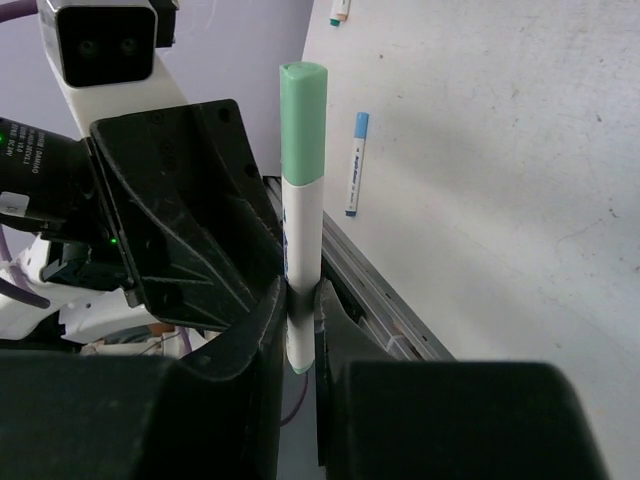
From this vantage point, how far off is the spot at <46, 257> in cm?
32.6 centimetres.
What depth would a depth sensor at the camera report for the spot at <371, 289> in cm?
44.2 centimetres.
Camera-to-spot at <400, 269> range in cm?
39.4 centimetres.
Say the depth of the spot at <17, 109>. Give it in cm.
57.2 centimetres.
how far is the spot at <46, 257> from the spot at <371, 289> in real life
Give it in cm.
31.3 centimetres.
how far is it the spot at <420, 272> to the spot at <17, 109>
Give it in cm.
62.1 centimetres.
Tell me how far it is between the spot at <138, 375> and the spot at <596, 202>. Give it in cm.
26.6 centimetres.
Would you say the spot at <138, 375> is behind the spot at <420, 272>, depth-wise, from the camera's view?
No.
